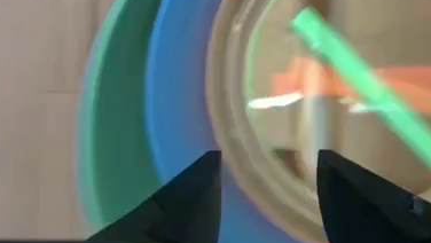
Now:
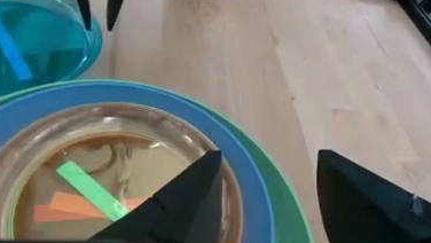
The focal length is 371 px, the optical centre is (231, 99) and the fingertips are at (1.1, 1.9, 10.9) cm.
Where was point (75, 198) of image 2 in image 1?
[317, 66]
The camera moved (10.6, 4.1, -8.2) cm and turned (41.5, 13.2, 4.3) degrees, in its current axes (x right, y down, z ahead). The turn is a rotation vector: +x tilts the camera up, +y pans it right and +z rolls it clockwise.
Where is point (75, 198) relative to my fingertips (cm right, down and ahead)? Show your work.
Match in image 1: (317, 66)
Lens distortion: small
With the camera's turn undone = (317, 66) rotated by (-41.5, -13.2, -4.3) degrees = (244, 365)
Parallax in x = 244 - 75 = 169 px
Pixels from centre = 244 - 231 = 13 px
Depth = (focal length * move right - pixels from centre * move ahead) / parallax = (371 * 10.6 - 13 * (-8.2)) / 169 = (3932.6 - (-106.6)) / 169 = 4039.2 / 169 = 23.9 cm
Right of the camera = (x - centre x) * depth / focal length = (75 - 231) * 23.9 / 371 = -10.0 cm
Down from the camera = (y - centre y) * depth / focal length = (198 - 99) * 23.9 / 371 = 6.4 cm
From the fingertips = (right, down, depth) - fingertips = (-10.0, 6.4, 23.9) - (1.1, 1.9, 10.9) = (-11.1, 4.5, 13.0) cm
Between the fingers? no
